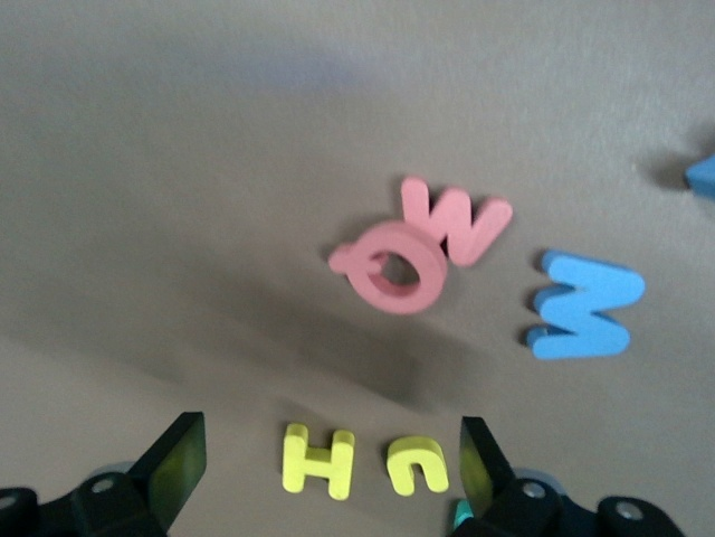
What is the true 3D distance from the point at <229, 383> to the point at <408, 34>?
(A) 13 in (B) 9 in (C) 6 in
C

Let me know how far beyond the point at <381, 135> the point at <105, 375> sits along the viewing direction.
(A) 15 in (B) 4 in (C) 7 in (D) 2 in
D

So is the point at <229, 383> further from the camera than 3.4 in, would you say?
(A) Yes (B) No
A

Give me the range from the camera to the point at <408, 34>.
(A) 5 in (B) 8 in
A

Quick one: the point at <582, 266> nearer the lens than the point at <435, 384>?
(A) No (B) Yes
B

I want to know how far the point at <248, 45> is from the camera.
(A) 2 in (B) 3 in (C) 5 in (D) 1 in
C

